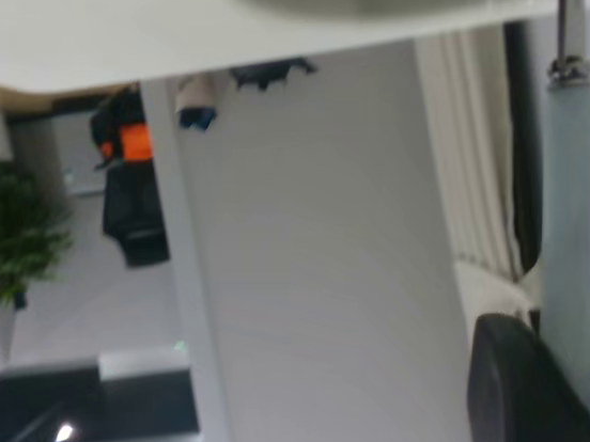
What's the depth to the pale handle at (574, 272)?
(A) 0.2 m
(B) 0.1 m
(B)
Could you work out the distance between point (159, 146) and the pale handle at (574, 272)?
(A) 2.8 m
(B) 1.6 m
(B)
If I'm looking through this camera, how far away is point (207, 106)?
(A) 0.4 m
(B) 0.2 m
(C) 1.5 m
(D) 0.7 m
(C)
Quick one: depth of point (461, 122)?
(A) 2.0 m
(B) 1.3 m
(B)
